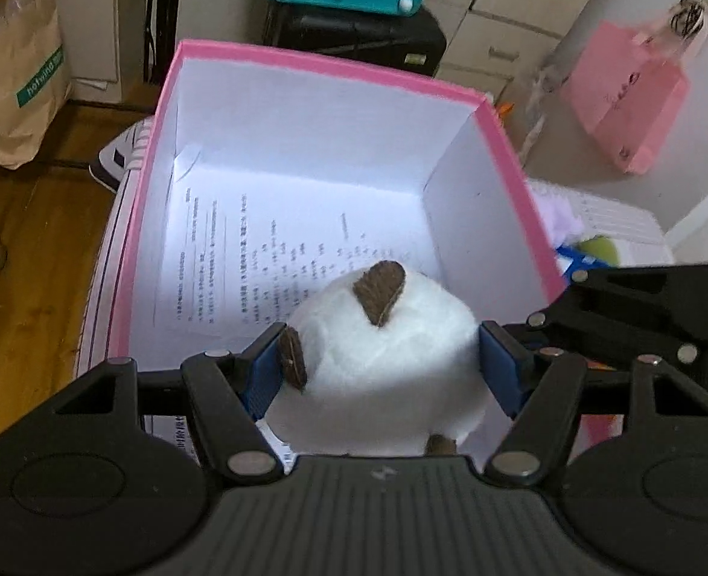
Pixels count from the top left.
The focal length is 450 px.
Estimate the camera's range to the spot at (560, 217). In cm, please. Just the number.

36.4

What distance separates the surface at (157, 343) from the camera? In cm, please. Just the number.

24.2

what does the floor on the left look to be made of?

Wood, probably planks

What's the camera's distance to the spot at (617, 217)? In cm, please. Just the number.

45.5

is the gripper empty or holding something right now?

It's holding something, with its jaws closed on both sides of it.

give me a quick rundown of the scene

A black gripper with blue pads has a round white plush with brown patches, held over an open white box with pink edges. There's printed paper in the box, and it sits on a striped surface. Around it are a wooden floor, a brown paper bag, a dark case, pale drawers and a pink bag hanging at the upper right.

